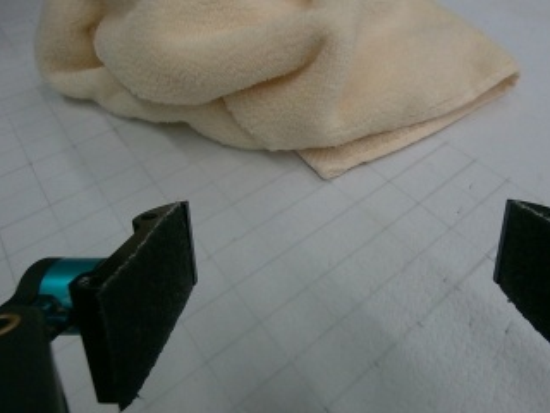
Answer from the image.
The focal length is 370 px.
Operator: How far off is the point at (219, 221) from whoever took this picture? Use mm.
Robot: 180 millimetres
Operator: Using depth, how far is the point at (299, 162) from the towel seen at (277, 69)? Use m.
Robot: 0.050 metres
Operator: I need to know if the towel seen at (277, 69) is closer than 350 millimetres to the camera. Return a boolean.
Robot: true
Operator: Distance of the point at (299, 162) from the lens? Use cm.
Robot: 20.3 centimetres
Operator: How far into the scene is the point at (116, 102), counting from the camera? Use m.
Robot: 0.234 metres
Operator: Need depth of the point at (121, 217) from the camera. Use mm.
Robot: 186 millimetres
